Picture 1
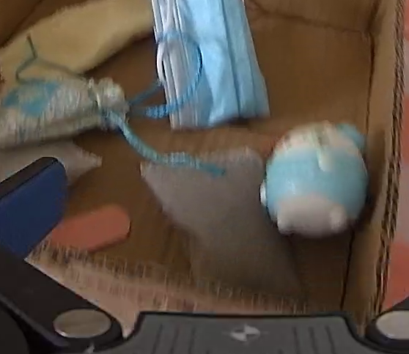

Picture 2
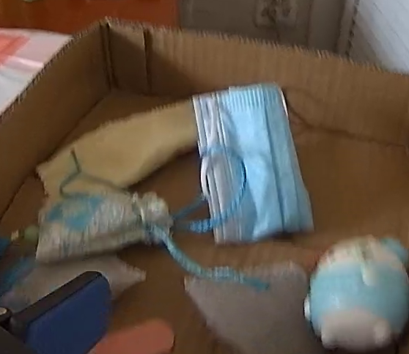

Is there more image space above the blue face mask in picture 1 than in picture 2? no
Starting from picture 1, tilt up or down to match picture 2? up
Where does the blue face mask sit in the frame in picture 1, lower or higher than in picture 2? higher
